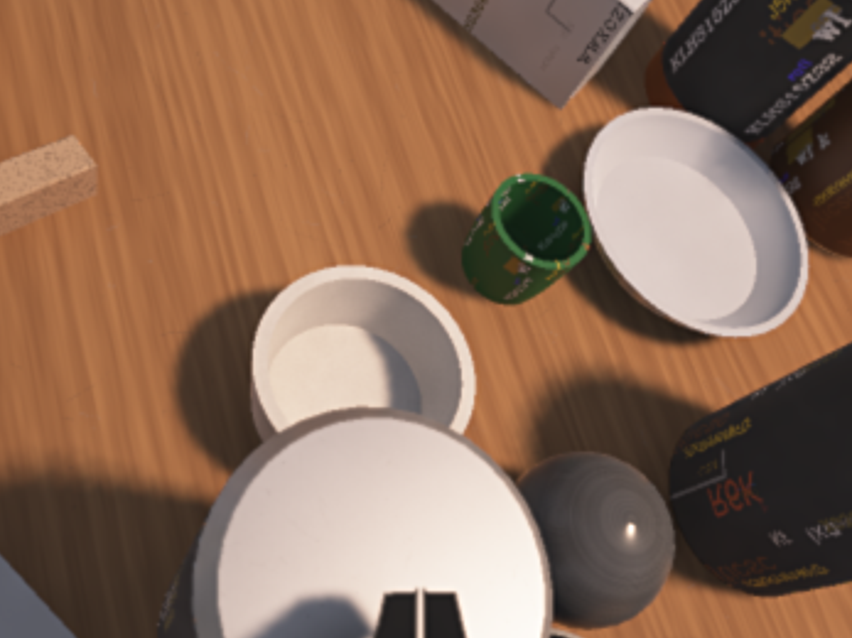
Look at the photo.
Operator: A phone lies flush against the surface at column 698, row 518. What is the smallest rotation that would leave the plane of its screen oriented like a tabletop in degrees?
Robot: 90 degrees
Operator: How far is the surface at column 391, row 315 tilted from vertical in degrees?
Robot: 8 degrees
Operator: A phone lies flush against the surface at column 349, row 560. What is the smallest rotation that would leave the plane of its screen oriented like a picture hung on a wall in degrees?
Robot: 90 degrees
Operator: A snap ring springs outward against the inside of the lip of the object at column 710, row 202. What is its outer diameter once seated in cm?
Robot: 10.6 centimeters
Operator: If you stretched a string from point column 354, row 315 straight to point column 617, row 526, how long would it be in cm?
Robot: 11.5 centimeters
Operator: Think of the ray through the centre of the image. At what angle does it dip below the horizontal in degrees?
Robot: 57 degrees
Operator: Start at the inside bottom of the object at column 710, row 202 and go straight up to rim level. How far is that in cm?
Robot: 1.6 centimeters
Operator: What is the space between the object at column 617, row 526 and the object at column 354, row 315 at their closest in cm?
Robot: 2.5 centimeters
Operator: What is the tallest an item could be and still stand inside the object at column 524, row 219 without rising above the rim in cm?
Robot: 3.0 centimeters
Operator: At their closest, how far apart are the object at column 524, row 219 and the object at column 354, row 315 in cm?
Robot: 3.6 centimeters
